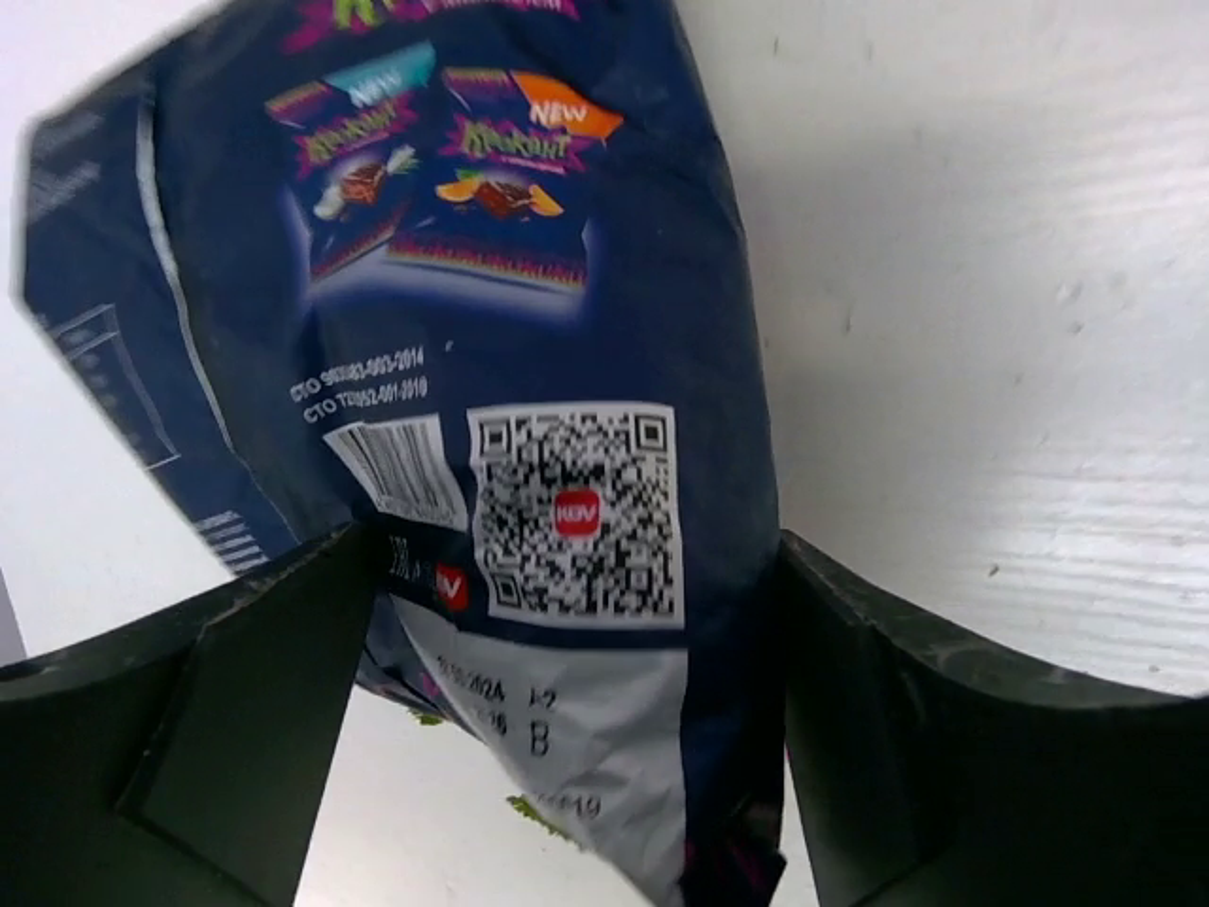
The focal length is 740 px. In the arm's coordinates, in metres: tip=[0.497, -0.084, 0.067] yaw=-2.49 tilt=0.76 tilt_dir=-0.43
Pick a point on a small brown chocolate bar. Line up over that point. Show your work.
Small brown chocolate bar: at (505, 199)
Going straight down, the gripper lands at: (563, 544)
Gap right in the image ≈ 0.004 m
Gap up in the image ≈ 0.064 m
Image right, in the arm's axes = (cos(yaw), sin(yaw)) = (cos(-2.49), sin(-2.49)) = (-0.795, -0.606)
Image up, in the arm's axes = (-sin(yaw), cos(yaw)) = (0.606, -0.795)
Move = gap right × image right + gap up × image up = 0.004 × (-0.795, -0.606) + 0.064 × (0.606, -0.795) = (0.036, -0.053) m
New position = tip + move = (0.497, -0.084) + (0.036, -0.053) = (0.533, -0.137) m
Distance to move = √(0.036² + (-0.053)²) = 0.064 m
Lined up before moving (within 0.02 m)? 0.064 ≥ 0.02, so no
